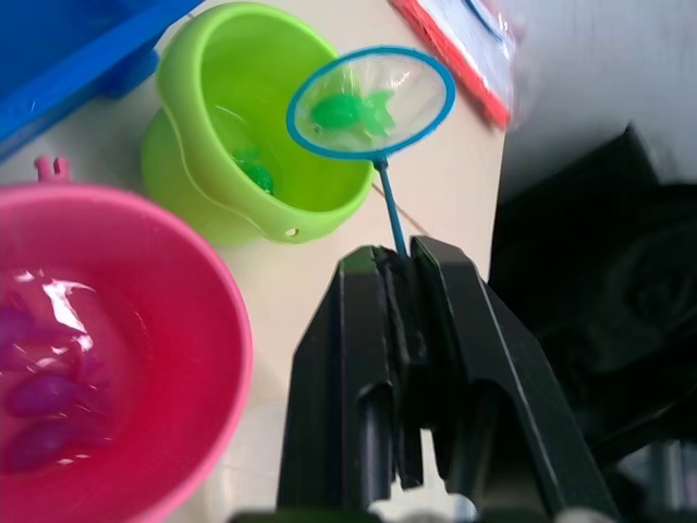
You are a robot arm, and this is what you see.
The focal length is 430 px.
Operator: Give me the range from the camera to the green toy fish at (351,109). Tell me briefly.
Robot: Close to 18.9 centimetres.
Operator: Roughly how far is the surface at (335,76) from the surface at (17,356) in the actual scene? Tell me briefly.
Robot: About 17.5 centimetres apart.
